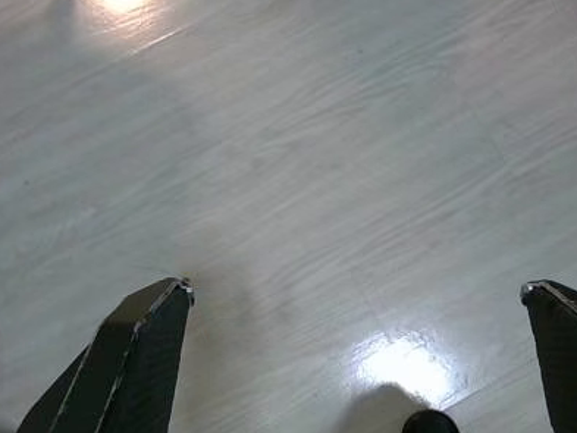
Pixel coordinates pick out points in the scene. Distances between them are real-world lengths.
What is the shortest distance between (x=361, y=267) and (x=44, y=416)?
2.032ft

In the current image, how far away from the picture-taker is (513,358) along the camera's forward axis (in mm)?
650

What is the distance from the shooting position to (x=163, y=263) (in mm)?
701

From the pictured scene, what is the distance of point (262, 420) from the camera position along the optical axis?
658mm

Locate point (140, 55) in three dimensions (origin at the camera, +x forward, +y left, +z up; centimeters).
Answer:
(75.5, 18.4, 20.1)

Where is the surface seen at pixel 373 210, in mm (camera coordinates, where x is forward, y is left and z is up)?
(690, -98, 7)

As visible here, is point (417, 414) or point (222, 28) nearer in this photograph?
point (417, 414)

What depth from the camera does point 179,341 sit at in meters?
0.106

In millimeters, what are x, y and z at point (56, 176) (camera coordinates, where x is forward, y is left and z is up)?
(732, 278, 47)

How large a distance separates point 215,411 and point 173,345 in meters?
0.597

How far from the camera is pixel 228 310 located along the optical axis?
685mm

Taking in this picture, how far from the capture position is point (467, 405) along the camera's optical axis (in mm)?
646

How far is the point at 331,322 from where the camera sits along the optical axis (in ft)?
2.208

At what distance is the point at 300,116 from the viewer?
28.48 inches

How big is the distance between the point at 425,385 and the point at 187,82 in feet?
1.494

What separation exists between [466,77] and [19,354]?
2.028ft

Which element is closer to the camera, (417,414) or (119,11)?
(417,414)

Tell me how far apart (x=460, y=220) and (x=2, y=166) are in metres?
0.550

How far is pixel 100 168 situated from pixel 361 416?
1.380 ft

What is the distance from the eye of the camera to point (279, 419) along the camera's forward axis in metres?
0.658
